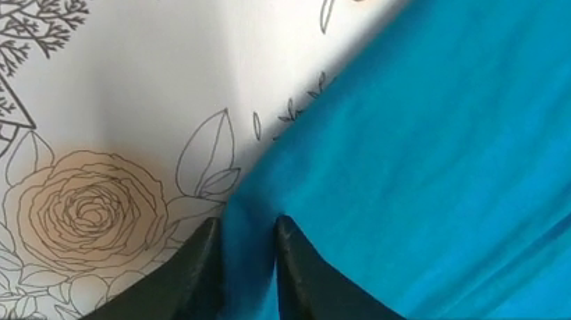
Exercise: find the lateral displacement from the fingertips to the teal fabric at 493,163. Give it in m.
0.071 meters to the right
depth from camera for the teal fabric at 493,163
Give it in m.
0.157 meters
